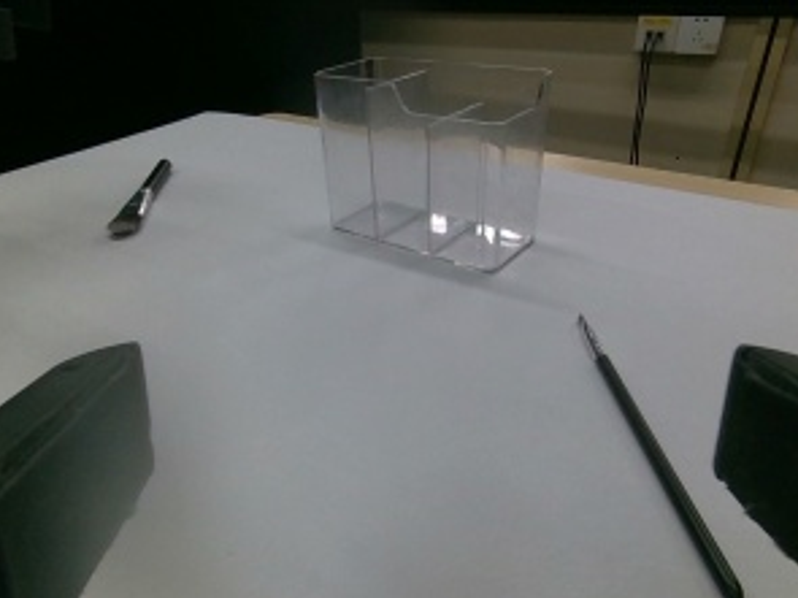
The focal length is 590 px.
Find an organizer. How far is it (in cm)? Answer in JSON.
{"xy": [431, 125], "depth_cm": 30.9}
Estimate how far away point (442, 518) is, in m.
0.199
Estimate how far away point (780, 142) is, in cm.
131.0
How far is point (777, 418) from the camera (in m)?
0.074
